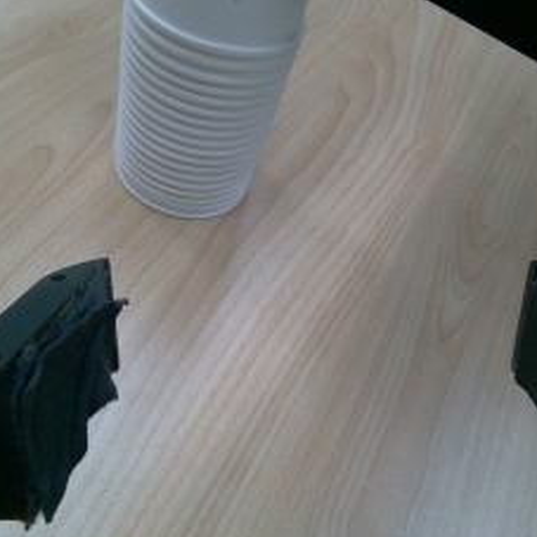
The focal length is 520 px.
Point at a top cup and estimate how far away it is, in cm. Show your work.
Position in the image: (237, 24)
Edge pixels: (166, 24), (301, 24)
Apparent span = 301 - 166 = 135 px
Physical span: about 5.1 cm
Depth = focal length * physical span / apparent span = 520 * 5.1 / 135 = 19.6 cm
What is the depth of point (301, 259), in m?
0.265
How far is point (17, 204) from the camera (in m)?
0.238
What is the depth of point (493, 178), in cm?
35.0
